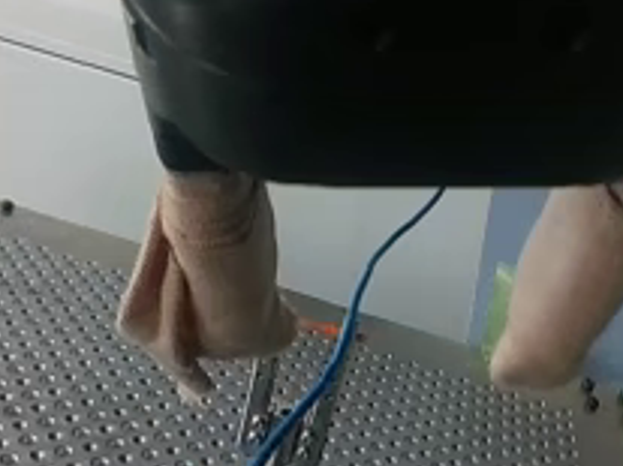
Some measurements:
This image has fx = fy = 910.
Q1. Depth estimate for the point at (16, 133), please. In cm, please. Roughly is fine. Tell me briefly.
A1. From where the picture was taken, the point at (16, 133) is about 125 centimeters away.

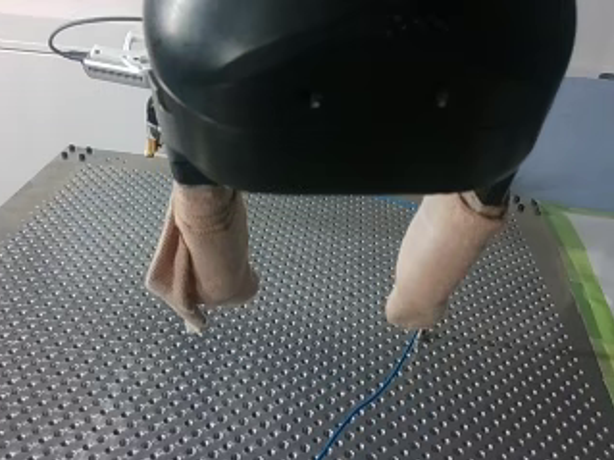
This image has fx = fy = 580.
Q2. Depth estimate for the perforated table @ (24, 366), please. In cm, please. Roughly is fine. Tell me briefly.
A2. From where the picture was taken, the perforated table @ (24, 366) is about 58 centimeters away.

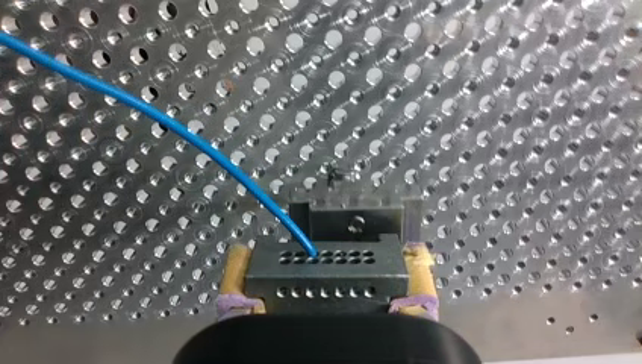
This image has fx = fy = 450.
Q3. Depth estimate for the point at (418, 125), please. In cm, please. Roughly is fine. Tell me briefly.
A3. From where the picture was taken, the point at (418, 125) is about 27 centimeters away.

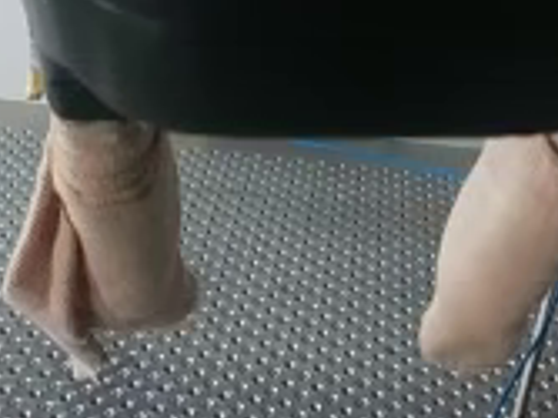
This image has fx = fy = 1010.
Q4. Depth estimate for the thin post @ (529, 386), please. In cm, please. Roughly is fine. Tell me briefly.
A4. From where the picture was taken, the thin post @ (529, 386) is about 64 centimeters away.

